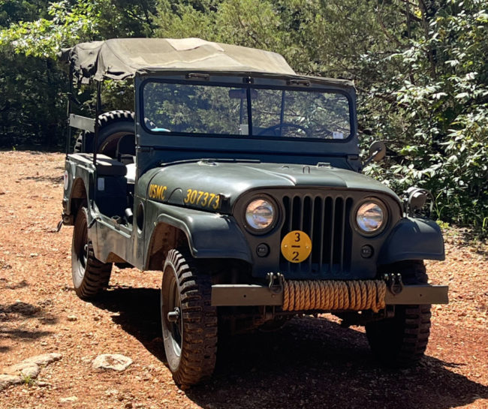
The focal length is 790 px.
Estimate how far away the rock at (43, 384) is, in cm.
445.3
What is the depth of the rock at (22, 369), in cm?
465.6
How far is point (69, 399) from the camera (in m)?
4.250
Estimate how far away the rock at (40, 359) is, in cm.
487.5
